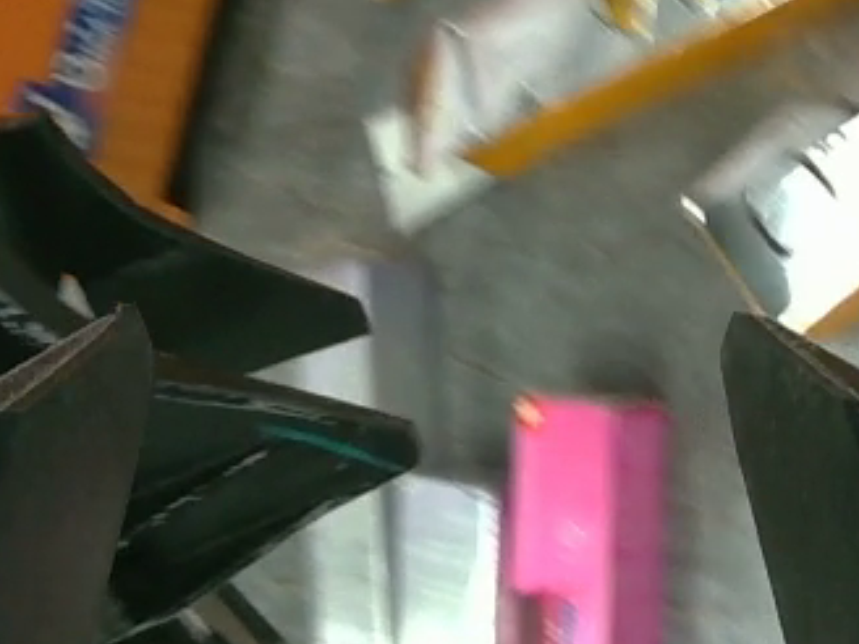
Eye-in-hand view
the hot pink box located at (x=590, y=459) depth along approach from the jaw tips: 63 millimeters
the hot pink box located at (x=590, y=459) side relative to gripper (left/right): right
